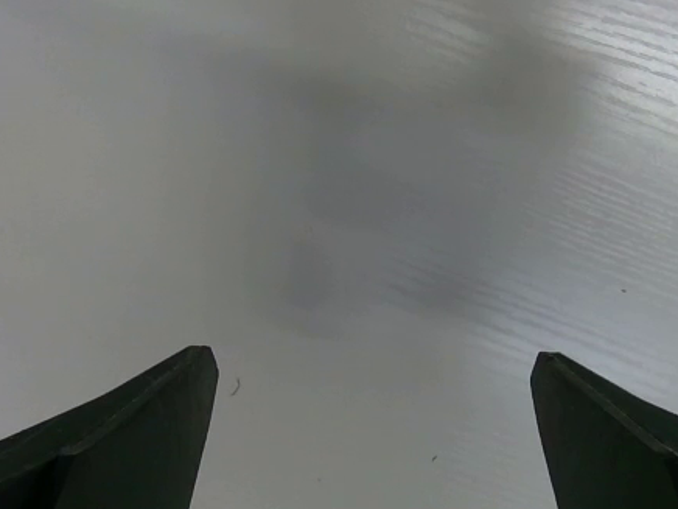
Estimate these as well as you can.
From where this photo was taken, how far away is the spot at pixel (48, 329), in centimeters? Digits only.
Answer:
28.3
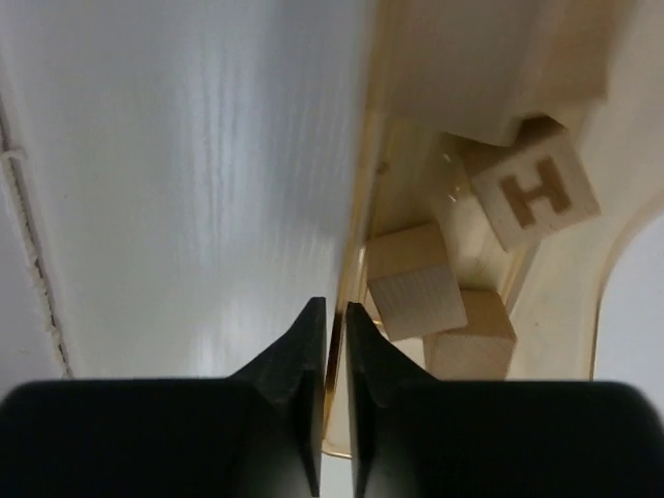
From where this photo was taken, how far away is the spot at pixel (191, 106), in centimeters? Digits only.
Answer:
15.0
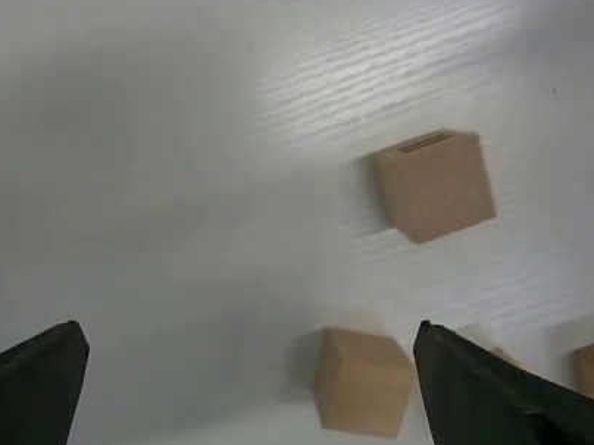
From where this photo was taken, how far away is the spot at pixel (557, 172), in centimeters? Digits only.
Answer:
22.7
